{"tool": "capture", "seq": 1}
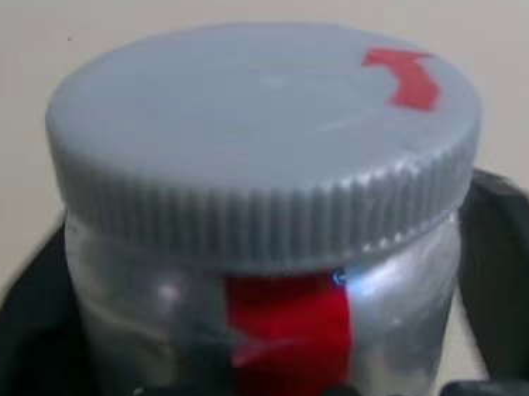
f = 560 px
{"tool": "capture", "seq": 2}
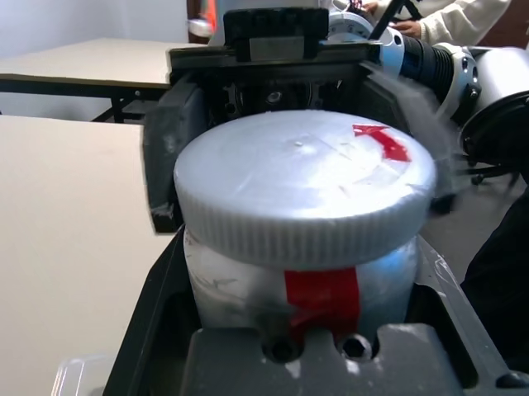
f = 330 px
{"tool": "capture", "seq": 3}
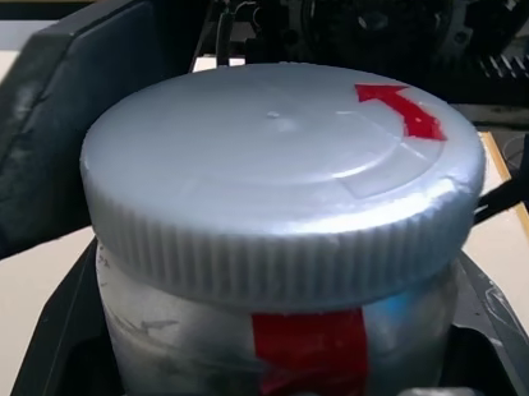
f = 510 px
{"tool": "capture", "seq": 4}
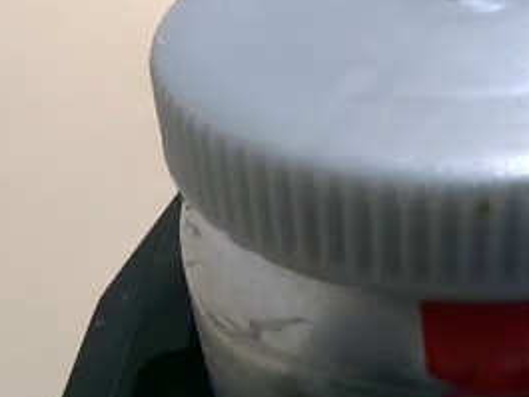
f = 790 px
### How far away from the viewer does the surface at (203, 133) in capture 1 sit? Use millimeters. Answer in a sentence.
The z-distance from the camera to the surface at (203, 133) in capture 1 is 71 mm.

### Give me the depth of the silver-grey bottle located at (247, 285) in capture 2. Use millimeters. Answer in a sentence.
The camera is separated from the silver-grey bottle located at (247, 285) in capture 2 by 69 mm.

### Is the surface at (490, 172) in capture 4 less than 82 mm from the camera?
yes

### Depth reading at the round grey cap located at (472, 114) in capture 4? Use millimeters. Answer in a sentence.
From where the picture was taken, the round grey cap located at (472, 114) in capture 4 is about 63 mm away.

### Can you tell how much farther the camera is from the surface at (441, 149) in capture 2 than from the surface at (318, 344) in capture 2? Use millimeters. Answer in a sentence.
The difference in camera distance, the surface at (441, 149) in capture 2 minus the surface at (318, 344) in capture 2, is 28 mm.

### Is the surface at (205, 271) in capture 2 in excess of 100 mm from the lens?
no

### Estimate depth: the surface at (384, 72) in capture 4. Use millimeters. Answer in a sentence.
The distance between the lens and the surface at (384, 72) in capture 4 is 69 mm.

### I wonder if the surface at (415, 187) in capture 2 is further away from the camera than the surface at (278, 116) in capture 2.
no

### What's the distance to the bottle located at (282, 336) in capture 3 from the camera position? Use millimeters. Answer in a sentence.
Relative to the camera, the bottle located at (282, 336) in capture 3 sits at a depth of 70 mm.

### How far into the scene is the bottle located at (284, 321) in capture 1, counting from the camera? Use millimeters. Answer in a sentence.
The camera sees the bottle located at (284, 321) in capture 1 at a depth of 72 mm.

